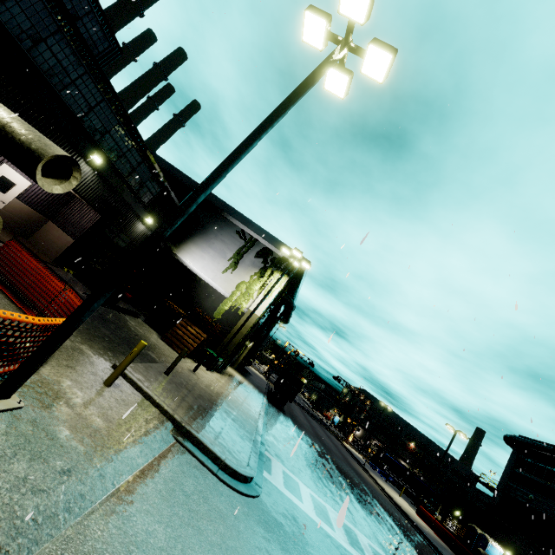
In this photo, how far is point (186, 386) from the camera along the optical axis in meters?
11.4

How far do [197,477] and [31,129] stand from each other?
948 cm

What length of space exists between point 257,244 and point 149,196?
871 cm

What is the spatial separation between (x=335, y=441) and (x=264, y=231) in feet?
116

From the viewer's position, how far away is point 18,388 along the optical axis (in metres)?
4.38

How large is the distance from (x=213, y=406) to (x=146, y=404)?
4431mm

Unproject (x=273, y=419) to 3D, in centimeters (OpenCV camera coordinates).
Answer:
(-30, 1072, 2098)

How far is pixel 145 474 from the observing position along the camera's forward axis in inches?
211

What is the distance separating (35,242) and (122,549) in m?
16.6

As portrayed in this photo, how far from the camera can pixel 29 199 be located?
13766 millimetres

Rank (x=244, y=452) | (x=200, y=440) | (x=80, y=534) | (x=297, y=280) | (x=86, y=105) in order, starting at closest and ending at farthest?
1. (x=80, y=534)
2. (x=200, y=440)
3. (x=244, y=452)
4. (x=86, y=105)
5. (x=297, y=280)

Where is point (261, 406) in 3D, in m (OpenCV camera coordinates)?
(-1.18, 9.48, 20.44)

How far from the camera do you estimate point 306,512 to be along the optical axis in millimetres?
9391

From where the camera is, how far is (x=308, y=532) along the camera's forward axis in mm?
8086

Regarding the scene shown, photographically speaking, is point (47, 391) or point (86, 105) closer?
point (47, 391)

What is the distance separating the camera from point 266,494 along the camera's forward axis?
8.38 m

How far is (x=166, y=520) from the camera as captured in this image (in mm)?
4695

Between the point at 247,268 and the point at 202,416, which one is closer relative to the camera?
the point at 202,416

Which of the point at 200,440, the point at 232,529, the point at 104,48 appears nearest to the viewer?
the point at 232,529

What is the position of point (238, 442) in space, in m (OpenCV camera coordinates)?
(-1.39, 5.83, 9.79)

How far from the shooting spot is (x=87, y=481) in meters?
4.16

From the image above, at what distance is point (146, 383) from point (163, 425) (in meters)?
1.76

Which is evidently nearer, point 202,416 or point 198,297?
point 202,416
